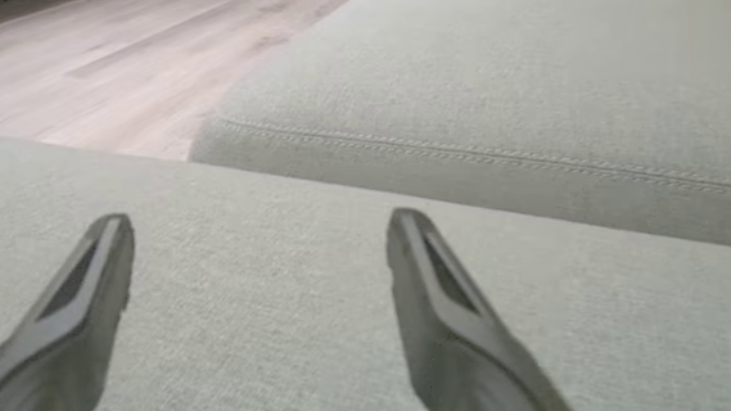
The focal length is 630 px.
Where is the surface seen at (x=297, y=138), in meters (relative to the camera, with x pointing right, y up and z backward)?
(-0.057, 0.056, -0.527)

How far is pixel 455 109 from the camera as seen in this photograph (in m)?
0.522

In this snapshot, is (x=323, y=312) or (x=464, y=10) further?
(x=464, y=10)

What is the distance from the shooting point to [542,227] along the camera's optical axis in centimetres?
32.5

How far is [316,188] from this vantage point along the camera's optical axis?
368mm

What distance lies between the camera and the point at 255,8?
251.3 centimetres

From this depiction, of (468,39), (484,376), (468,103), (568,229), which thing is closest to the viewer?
(484,376)

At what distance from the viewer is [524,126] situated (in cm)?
50.3

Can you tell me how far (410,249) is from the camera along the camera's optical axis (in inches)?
3.86

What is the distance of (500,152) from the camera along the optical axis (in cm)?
49.3

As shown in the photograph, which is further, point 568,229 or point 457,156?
point 457,156

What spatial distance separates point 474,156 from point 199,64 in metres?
1.495

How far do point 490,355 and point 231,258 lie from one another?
0.672 ft

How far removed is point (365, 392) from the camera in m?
0.203

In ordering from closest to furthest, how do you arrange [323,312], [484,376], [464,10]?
[484,376] < [323,312] < [464,10]

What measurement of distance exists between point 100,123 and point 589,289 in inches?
53.26

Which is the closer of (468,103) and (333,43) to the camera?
(468,103)

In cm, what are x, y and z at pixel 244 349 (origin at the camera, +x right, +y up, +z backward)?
(-4.2, -5.0, -21.8)

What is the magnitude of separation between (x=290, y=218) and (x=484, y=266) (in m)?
0.095

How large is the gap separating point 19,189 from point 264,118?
9.57 inches

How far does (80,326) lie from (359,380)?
14.1cm

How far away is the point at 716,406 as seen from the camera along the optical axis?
0.684 feet

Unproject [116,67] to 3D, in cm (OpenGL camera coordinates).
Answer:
(-74.9, 41.8, -180.7)
